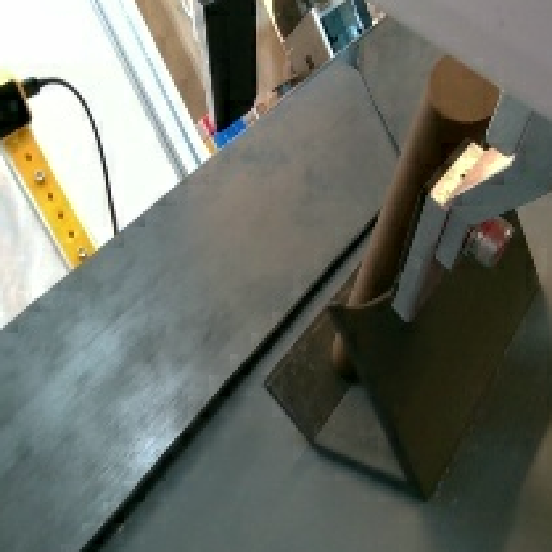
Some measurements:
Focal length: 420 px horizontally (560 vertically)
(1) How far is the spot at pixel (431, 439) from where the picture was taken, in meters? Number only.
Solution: 0.173
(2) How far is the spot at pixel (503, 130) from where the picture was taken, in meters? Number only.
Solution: 0.093
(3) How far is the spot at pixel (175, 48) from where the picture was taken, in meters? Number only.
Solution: 3.410
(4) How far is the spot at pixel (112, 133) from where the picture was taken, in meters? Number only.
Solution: 0.554
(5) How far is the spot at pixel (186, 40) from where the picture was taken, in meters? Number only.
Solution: 3.175
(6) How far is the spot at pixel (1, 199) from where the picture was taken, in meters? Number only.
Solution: 0.502
